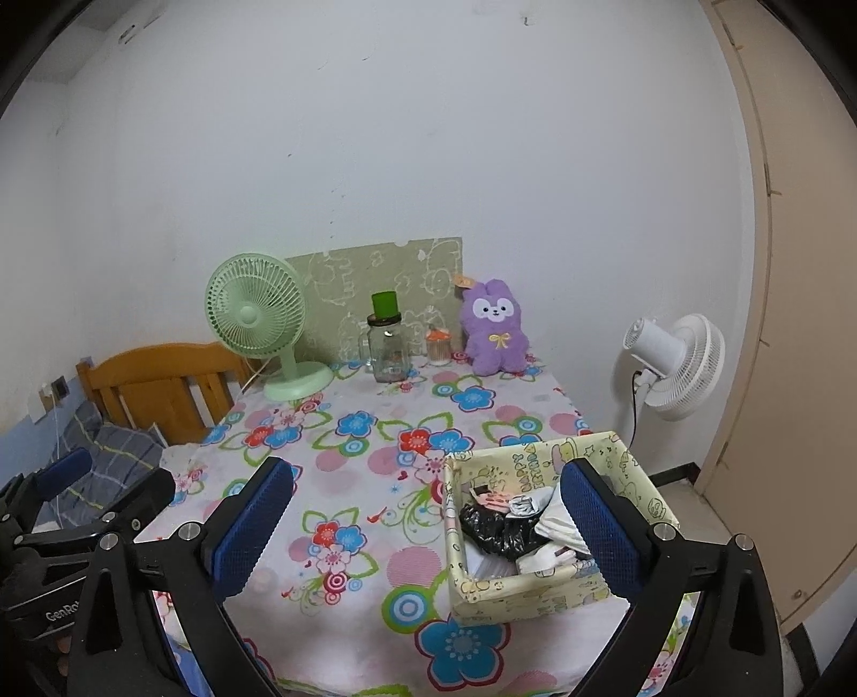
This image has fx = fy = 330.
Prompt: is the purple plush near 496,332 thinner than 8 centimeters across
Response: Nope.

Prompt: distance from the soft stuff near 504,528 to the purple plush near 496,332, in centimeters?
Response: Around 46.9 centimeters, point to point.

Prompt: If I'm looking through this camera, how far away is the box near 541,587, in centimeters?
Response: 18.7 centimeters from the camera.

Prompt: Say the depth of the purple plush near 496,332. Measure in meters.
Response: Maybe 0.679 meters.

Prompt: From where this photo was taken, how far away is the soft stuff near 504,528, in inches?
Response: It's 10.8 inches away.

